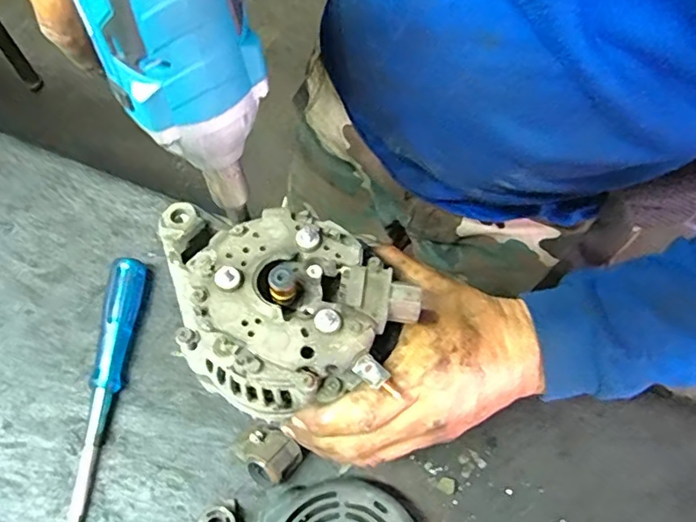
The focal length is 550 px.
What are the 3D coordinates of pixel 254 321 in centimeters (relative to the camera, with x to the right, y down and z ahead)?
(-5.0, 3.2, 28.9)

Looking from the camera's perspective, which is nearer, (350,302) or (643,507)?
(350,302)

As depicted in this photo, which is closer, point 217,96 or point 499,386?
point 217,96

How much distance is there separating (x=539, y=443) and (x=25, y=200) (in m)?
0.468

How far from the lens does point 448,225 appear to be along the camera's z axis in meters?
0.531

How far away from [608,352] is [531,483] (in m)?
0.131

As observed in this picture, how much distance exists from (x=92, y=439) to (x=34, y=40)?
68.74 inches

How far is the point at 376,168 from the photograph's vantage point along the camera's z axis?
1.753 ft

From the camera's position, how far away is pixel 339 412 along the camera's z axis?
0.960 ft

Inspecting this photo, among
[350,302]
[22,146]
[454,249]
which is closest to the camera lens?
[350,302]

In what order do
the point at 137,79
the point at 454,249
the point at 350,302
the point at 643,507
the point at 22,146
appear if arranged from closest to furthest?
the point at 137,79 < the point at 350,302 < the point at 643,507 < the point at 22,146 < the point at 454,249

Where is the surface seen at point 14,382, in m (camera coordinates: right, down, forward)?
(-0.253, 0.093, 0.405)

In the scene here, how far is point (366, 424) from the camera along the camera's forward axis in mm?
287

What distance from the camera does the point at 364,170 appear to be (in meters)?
0.554

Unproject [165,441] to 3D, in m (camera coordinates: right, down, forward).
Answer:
(-0.133, 0.132, 0.393)

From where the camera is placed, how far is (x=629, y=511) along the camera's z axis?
39.0cm

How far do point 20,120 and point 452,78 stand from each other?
5.277 feet

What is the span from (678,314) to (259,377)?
0.774 feet

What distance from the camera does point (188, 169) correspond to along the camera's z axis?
57.27 inches

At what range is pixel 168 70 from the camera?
20.6 cm

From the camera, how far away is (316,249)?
0.310 metres

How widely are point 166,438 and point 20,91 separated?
1532mm

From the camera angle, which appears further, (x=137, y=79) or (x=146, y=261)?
(x=146, y=261)
